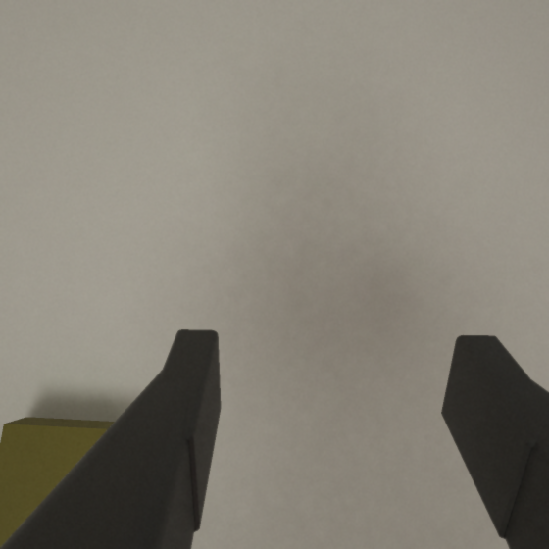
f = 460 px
Check: the spot at pixel <249, 188> nearer than 50 centimeters to camera? Return a boolean.
true

The spot at pixel <307, 387> to the spot at pixel <131, 227>, how far? [cm] Tell me briefly.
10.1 centimeters or so.

Depth estimate for the spot at pixel <371, 504>, please. [cm] Tell me briefly.
Approximately 19.1 centimeters.

Depth check: is the spot at pixel <526, 292> in front of the spot at pixel <29, 452> from the camera's point of view? Return a boolean.
false

depth of the spot at pixel <124, 377>
[cm] Tell me briefly.
Maybe 18.5 centimeters.

